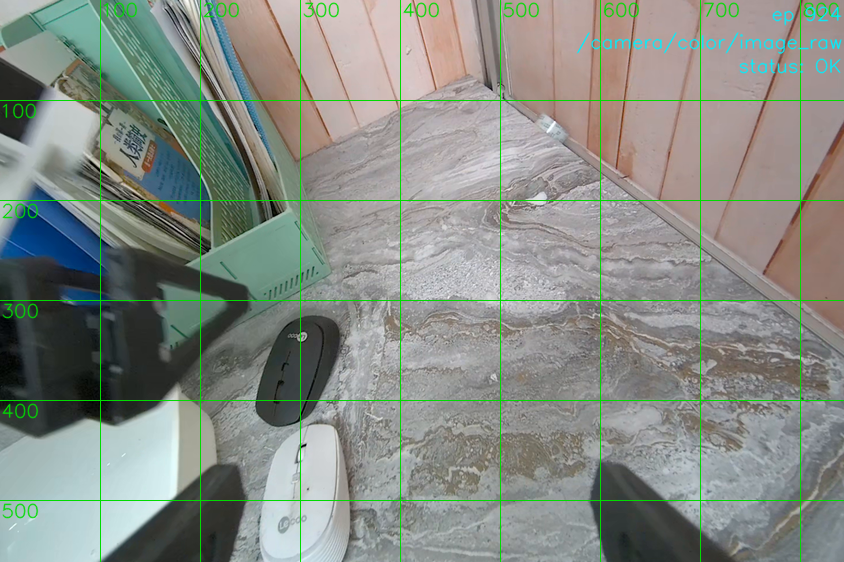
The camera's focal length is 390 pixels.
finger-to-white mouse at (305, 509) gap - 21 cm
